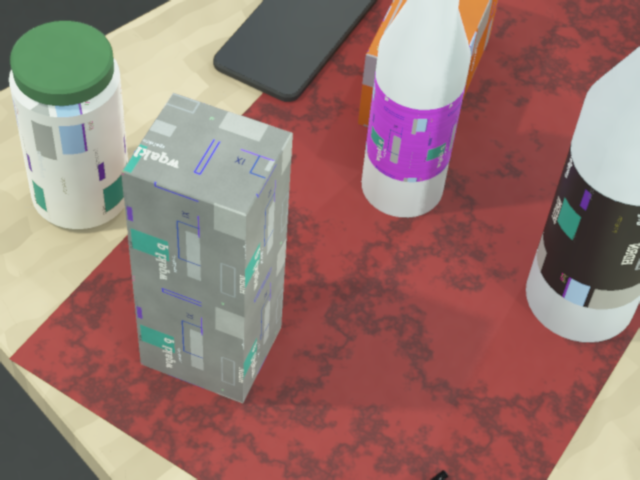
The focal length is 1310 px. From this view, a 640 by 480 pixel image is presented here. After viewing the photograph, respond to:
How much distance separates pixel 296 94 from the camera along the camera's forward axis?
1.00 metres

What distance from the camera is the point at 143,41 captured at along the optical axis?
1.04m

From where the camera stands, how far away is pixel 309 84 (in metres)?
1.02

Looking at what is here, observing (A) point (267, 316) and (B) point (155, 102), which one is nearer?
(A) point (267, 316)

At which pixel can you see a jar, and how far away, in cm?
(70, 122), 83.0 cm

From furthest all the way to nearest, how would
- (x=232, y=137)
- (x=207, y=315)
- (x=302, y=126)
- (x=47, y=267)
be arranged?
(x=302, y=126), (x=47, y=267), (x=207, y=315), (x=232, y=137)

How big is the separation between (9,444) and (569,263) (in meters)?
1.20

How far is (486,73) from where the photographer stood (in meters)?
1.04

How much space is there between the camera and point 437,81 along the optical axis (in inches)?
32.95

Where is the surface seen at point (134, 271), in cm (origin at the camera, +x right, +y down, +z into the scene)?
(-11.0, 1.9, 77.6)

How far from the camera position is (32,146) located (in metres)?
0.86

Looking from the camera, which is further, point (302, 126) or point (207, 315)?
point (302, 126)

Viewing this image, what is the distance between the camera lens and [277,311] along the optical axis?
0.85 meters

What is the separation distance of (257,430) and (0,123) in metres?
0.32

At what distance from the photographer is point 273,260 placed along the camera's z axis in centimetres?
79.1

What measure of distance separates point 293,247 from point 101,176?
0.14m

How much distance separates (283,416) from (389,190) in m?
0.18

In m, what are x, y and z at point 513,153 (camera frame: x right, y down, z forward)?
(0.146, -0.065, 0.990)
